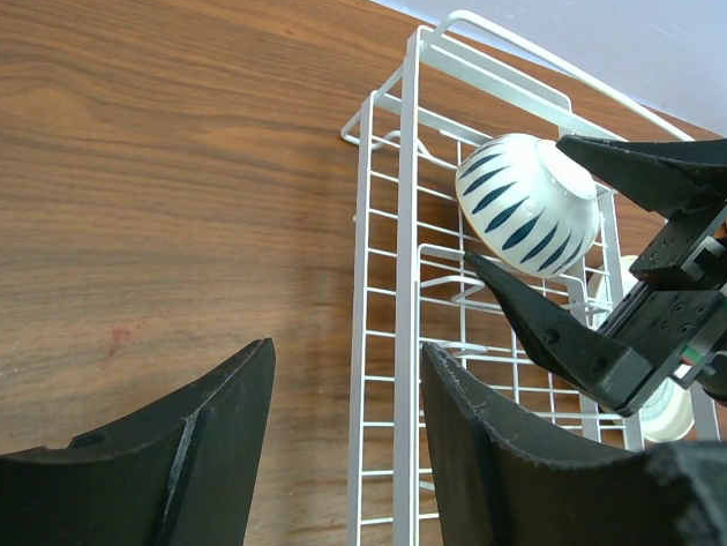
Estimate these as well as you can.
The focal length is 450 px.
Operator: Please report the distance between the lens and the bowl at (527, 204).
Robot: Approx. 11.0 in
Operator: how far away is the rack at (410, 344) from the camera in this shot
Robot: Approx. 8.3 in
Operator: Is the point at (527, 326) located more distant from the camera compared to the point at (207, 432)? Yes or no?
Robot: Yes
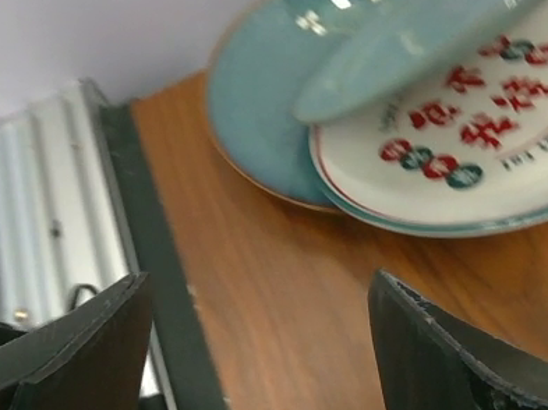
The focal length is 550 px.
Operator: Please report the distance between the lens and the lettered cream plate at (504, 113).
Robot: Approx. 12.1 in
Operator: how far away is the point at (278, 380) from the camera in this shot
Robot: Approx. 12.1 in
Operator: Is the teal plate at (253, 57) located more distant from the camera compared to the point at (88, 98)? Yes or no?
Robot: No
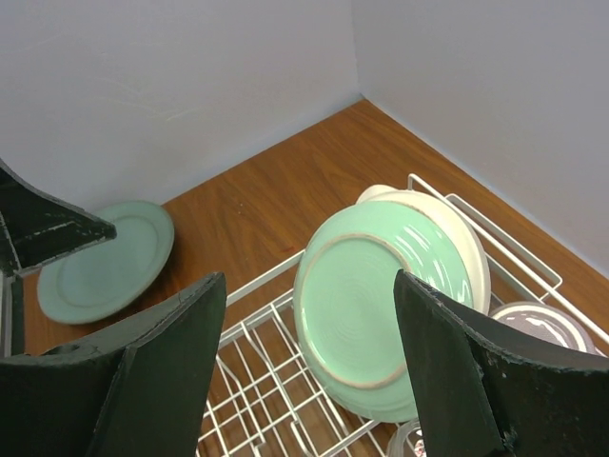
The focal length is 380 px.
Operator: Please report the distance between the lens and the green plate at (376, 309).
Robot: Approx. 12.6 in
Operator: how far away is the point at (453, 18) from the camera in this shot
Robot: Approx. 18.2 in
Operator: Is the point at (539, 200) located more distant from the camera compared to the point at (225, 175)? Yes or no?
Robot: No
